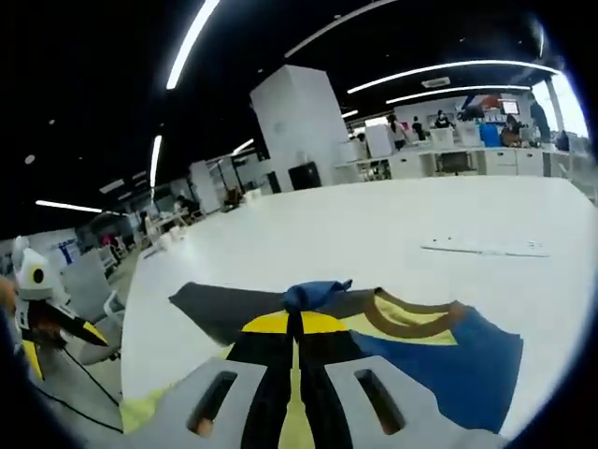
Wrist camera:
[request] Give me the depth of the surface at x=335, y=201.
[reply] 814 mm
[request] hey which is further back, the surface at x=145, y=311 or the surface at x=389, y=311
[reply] The surface at x=145, y=311
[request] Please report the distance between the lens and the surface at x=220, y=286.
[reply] 422 mm
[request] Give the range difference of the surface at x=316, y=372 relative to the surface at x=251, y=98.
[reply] -3027 mm
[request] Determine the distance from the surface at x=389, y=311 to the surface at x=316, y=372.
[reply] 194 mm
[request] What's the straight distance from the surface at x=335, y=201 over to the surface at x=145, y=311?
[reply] 790 mm
